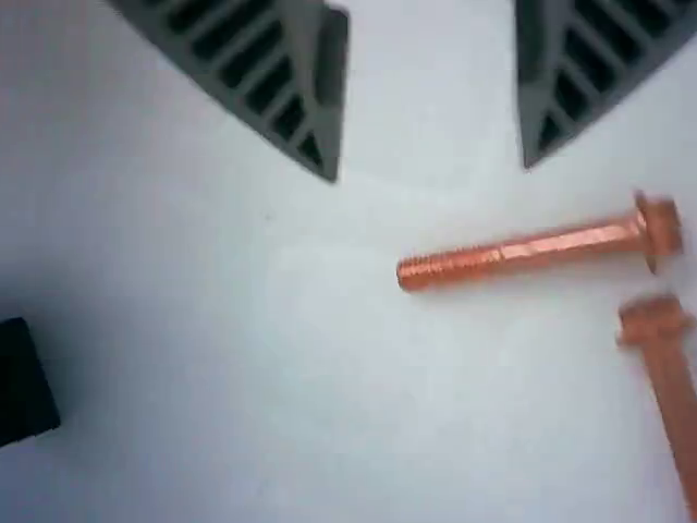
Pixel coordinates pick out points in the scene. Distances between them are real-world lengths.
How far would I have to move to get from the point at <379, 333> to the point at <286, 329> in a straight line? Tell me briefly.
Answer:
Somewhere around 0.052 metres.
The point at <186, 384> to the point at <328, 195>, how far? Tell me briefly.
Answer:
~0.126 metres
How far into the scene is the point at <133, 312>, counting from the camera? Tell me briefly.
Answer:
Looks like 0.257 metres.
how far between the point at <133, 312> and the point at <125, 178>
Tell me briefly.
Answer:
Close to 0.069 metres.
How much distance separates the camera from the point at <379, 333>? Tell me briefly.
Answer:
Its depth is about 0.279 metres.
